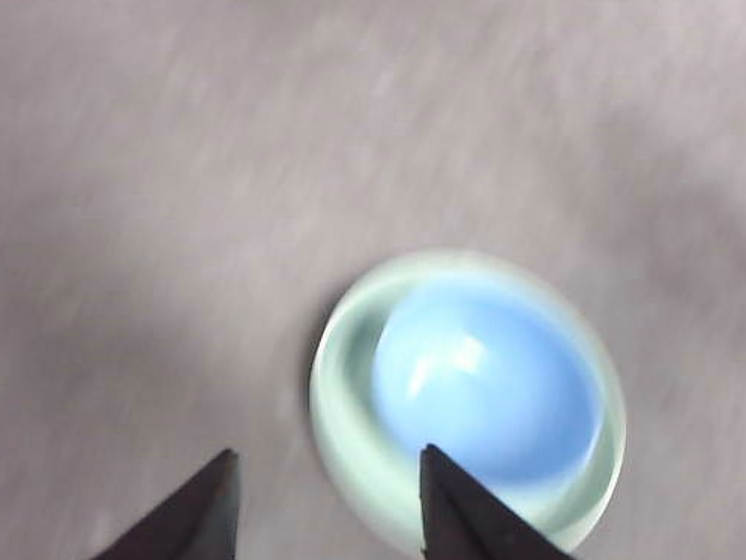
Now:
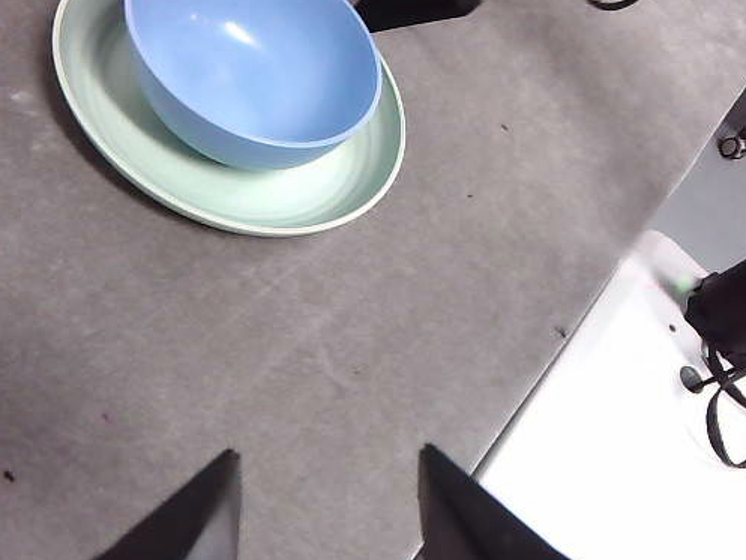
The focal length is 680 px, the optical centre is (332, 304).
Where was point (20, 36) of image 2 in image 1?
[289, 343]
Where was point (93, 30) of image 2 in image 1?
[347, 343]
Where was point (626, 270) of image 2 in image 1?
out of view
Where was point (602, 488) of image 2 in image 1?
out of view
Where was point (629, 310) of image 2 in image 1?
out of view
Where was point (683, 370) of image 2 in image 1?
out of view
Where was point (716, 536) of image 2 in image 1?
out of view
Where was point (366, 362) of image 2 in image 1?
out of view
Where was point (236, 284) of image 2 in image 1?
out of view
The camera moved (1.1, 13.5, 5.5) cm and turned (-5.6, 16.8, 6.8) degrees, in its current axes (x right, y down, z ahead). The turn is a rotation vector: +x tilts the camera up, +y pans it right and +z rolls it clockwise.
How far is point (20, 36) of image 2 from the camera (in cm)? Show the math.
In image 1: (289, 343)
Lens distortion: small
With the camera's turn undone = (289, 343) rotated by (5.6, -16.8, -6.8) degrees = (81, 294)
Shift in y = 294 - 36 = 258 px
Pixels from centre = 294 - 304 = -10 px
Depth = (focal length * move down - pixels from centre * move ahead) / shift = (680 * 13.5 - (-10) * 5.5) / 258 = (9180 - (-55)) / 258 = 9235 / 258 = 35.8 cm
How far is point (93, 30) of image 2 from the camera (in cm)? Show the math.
In image 1: (347, 343)
Lens distortion: small
With the camera's turn undone = (347, 343) rotated by (5.6, -16.8, -6.8) degrees = (144, 286)
Shift in y = 286 - 30 = 256 px
Pixels from centre = 286 - 304 = -18 px
Depth = (focal length * move down - pixels from centre * move ahead) / shift = (680 * 13.5 - (-18) * 5.5) / 256 = (9180 - (-99)) / 256 = 9279 / 256 = 36.2 cm
